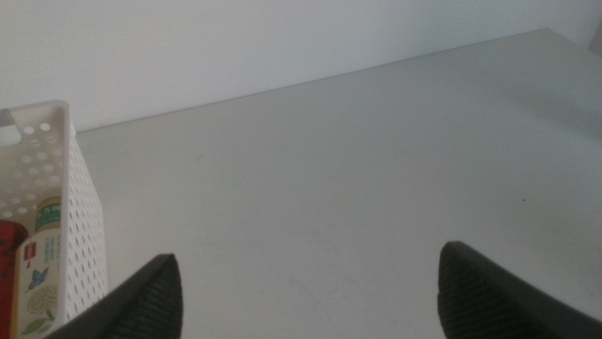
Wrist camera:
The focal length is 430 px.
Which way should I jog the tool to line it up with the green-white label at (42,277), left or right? From what I can see, left.
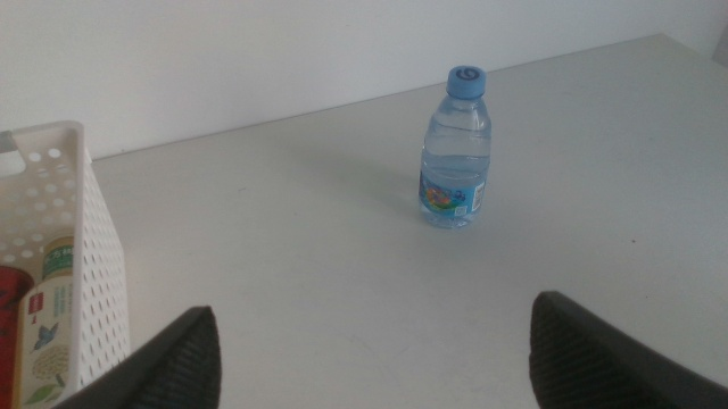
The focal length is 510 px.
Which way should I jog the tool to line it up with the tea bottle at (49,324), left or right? From what I can see, left.
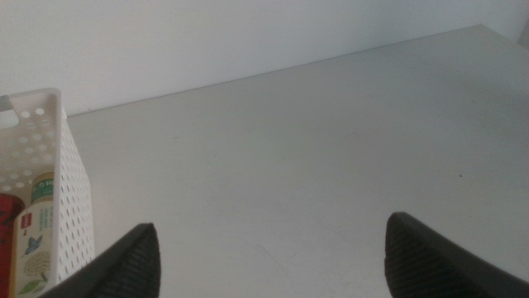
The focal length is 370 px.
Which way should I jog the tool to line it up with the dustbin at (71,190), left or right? From what I can see, left.
